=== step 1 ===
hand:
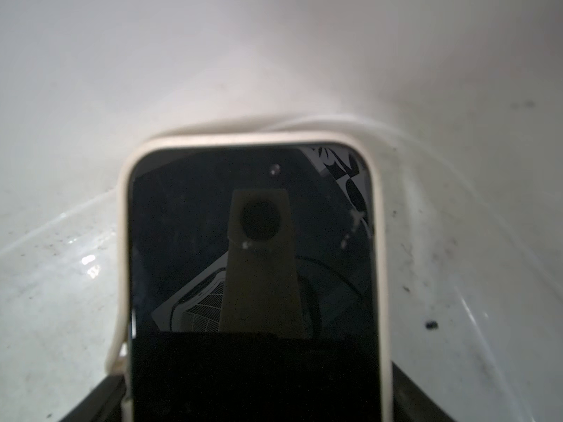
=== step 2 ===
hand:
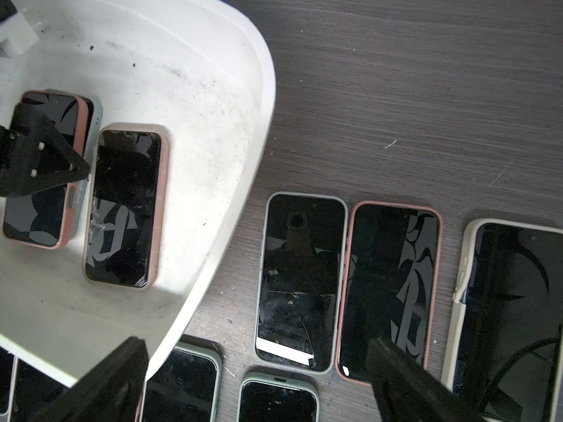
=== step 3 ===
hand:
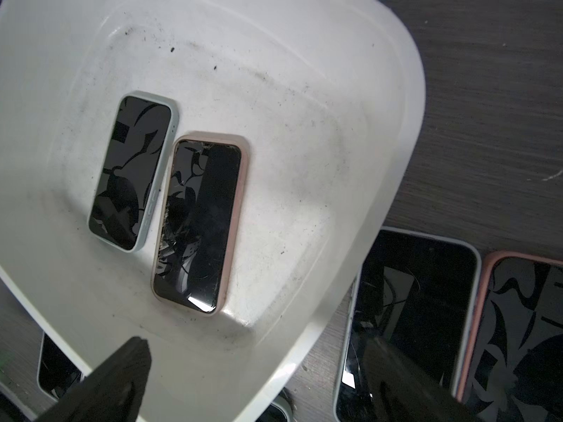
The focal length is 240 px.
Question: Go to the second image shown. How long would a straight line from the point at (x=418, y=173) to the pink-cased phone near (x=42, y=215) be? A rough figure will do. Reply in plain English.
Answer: Close to 14 inches.

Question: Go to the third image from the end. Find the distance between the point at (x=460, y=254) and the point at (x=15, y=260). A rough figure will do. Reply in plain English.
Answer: Roughly 7 inches in a straight line.

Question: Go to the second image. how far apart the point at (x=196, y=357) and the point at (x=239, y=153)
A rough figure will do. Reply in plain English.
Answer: My estimate is 7 inches.

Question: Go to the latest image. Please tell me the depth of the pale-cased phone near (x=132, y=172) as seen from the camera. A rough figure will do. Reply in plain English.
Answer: I'd say 9 inches.

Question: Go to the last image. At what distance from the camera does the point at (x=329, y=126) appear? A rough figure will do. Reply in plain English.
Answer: The camera is 8 inches from the point at (x=329, y=126).

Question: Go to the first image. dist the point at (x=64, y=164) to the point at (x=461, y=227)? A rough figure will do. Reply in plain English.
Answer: 6 inches

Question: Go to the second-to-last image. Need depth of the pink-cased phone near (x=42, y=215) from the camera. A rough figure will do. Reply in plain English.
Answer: 9 inches.

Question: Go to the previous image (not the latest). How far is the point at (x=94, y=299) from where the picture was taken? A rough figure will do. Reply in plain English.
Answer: About 9 inches.

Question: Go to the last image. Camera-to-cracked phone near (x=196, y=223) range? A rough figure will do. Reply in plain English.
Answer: Around 9 inches.

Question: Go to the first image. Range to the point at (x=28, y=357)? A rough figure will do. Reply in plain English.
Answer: It's 4 inches away.

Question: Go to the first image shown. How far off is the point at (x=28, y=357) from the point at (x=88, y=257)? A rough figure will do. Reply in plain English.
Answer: My estimate is 2 inches.

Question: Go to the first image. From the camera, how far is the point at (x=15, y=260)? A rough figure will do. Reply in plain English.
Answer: The camera is 4 inches from the point at (x=15, y=260).

